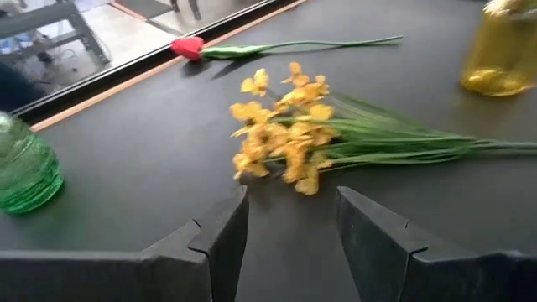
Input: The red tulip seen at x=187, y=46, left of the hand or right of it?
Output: Left for the red tulip seen at x=187, y=46.
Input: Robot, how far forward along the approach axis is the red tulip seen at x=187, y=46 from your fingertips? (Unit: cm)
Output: 34.0 centimeters more.
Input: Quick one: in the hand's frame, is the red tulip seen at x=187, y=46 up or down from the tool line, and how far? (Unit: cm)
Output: Target offset 6.7 centimeters up.
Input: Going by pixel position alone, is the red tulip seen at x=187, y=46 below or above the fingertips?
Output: The red tulip seen at x=187, y=46 appears above the fingertips in the frame.
